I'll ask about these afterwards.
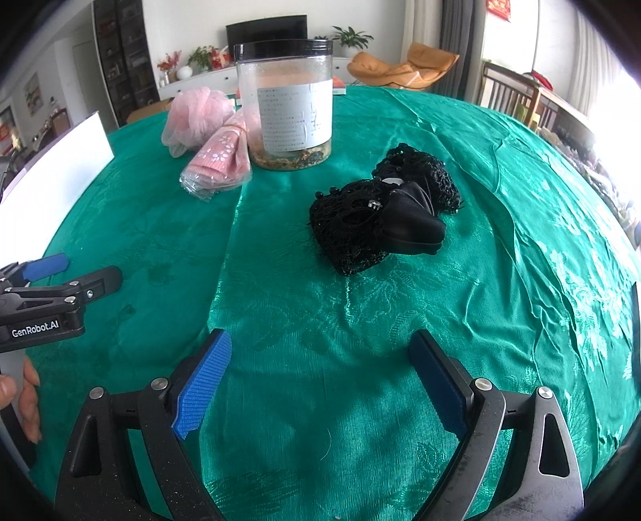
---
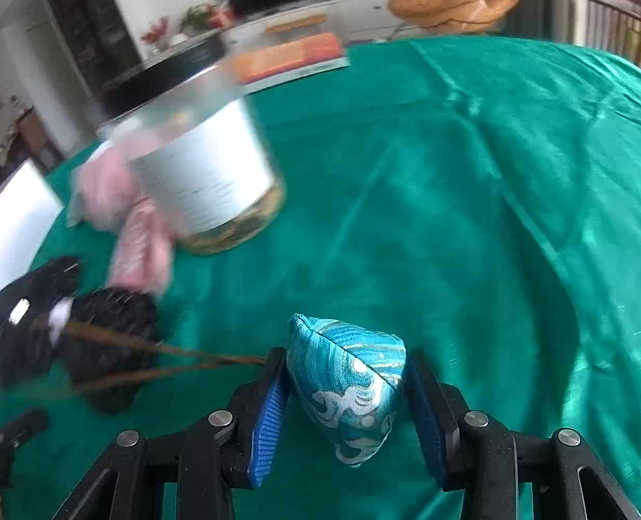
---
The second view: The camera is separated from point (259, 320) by 15.7 cm.
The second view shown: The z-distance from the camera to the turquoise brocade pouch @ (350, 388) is 8.9 cm.
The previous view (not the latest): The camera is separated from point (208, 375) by 8.4 cm.
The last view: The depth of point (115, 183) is 20.9 cm.
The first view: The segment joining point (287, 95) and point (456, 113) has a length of 40.2 cm.
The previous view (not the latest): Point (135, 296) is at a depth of 13.5 cm.
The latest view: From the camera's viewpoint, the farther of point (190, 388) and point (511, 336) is point (190, 388).
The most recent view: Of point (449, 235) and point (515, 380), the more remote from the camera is point (449, 235).
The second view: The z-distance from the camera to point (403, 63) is 32.8 cm.
